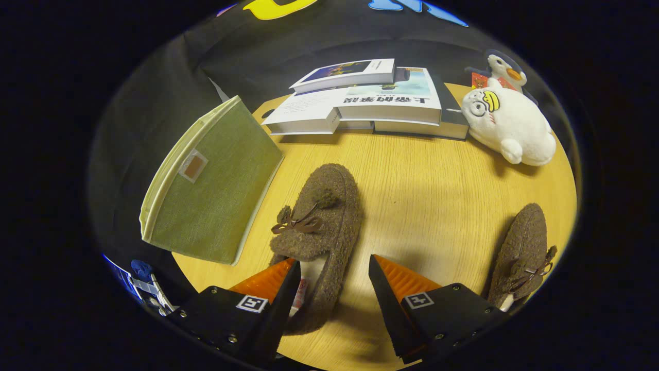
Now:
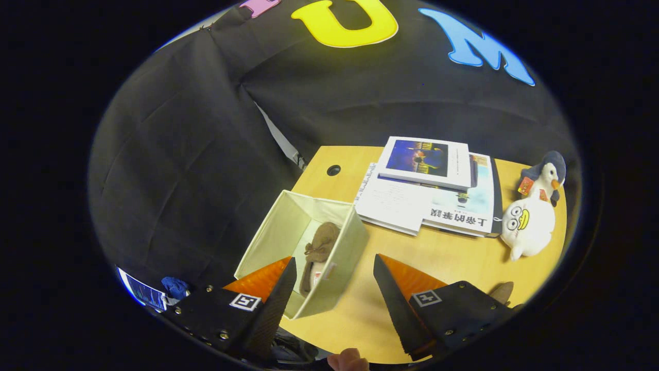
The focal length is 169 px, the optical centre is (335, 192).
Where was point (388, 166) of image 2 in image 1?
[303, 81]
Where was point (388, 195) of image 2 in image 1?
[299, 103]
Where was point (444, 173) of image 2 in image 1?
[359, 71]
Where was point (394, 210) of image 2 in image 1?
[301, 110]
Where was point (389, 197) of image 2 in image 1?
[300, 104]
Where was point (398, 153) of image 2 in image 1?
[317, 73]
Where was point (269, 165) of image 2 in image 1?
hidden
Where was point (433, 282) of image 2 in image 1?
on the gripper
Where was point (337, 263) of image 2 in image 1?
[214, 156]
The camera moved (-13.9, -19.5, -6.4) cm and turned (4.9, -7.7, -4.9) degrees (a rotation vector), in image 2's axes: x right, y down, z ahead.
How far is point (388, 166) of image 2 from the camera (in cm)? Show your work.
In image 1: (303, 81)
Lens distortion: too large to triangulate
Depth ≈ 40.4 cm
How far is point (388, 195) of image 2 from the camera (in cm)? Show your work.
In image 1: (299, 103)
Lens distortion: too large to triangulate
Depth ≈ 38.3 cm
